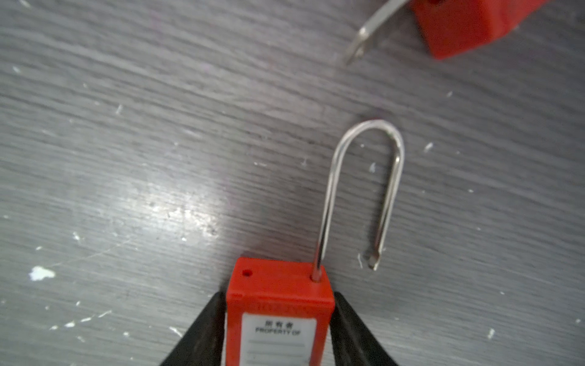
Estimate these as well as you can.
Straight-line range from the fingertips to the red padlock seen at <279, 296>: 1.0 inches.
